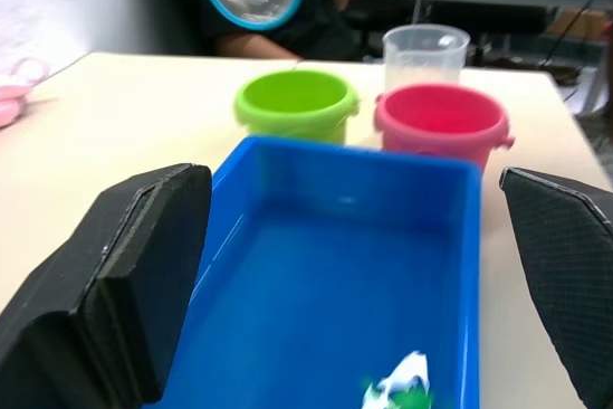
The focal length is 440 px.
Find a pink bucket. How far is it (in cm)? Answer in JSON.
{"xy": [450, 121], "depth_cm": 41.8}
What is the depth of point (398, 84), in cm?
49.3
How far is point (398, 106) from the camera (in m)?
0.403
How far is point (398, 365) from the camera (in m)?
0.239
